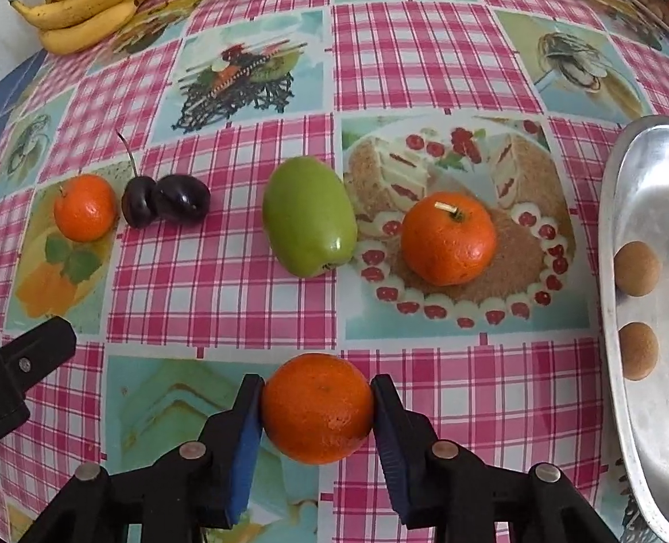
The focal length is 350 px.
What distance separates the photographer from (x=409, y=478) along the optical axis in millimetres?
69

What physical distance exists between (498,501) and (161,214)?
0.177 metres

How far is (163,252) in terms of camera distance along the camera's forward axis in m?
0.167

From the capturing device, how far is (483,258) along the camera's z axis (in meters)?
0.121

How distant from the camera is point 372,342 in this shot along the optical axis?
0.140 metres

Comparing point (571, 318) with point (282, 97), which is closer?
point (571, 318)

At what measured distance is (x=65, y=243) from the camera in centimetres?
18.2

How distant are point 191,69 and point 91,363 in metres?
0.211

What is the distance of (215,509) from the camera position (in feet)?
0.194

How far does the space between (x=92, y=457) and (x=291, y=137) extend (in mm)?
204

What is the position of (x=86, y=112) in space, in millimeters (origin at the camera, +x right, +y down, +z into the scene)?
(-208, -142, 225)

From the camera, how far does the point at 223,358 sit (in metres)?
0.145

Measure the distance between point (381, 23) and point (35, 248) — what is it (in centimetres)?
29.4

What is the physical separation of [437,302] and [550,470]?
3.34 inches

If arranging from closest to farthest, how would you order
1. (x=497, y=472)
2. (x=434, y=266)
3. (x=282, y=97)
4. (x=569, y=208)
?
(x=497, y=472) → (x=434, y=266) → (x=569, y=208) → (x=282, y=97)

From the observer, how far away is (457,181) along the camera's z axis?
0.515ft

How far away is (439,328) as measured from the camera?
138 mm

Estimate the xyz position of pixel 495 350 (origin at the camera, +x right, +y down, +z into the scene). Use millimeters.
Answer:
(67, 31, 131)

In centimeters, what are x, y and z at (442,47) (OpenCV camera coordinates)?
(7.2, -14.6, 18.8)

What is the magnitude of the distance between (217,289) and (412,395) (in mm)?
97

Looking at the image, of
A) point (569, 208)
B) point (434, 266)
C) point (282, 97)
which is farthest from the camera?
point (282, 97)

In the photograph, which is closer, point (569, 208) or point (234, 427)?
point (234, 427)

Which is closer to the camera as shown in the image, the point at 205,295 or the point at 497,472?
the point at 497,472
